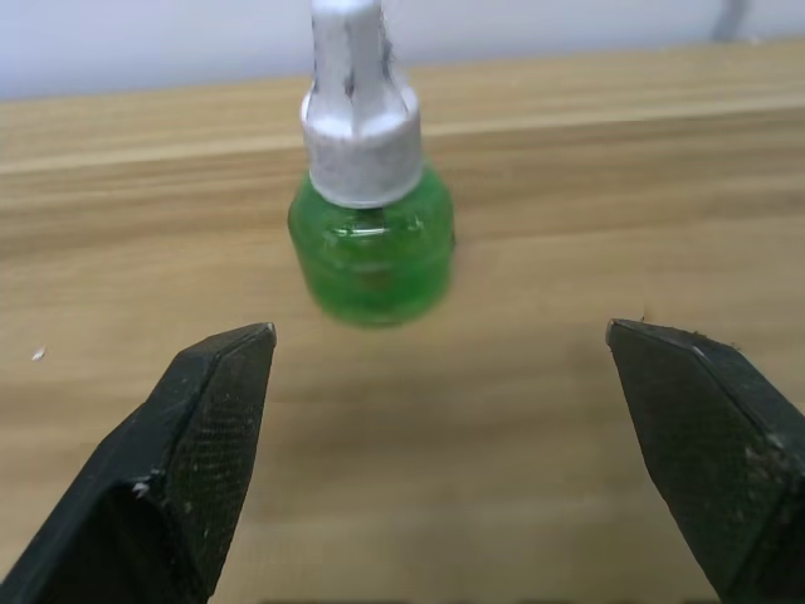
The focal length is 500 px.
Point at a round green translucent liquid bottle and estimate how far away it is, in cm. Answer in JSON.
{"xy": [375, 264], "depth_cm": 11.8}
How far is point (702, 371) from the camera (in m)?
0.070
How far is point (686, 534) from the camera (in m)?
0.075
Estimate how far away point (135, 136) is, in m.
0.199
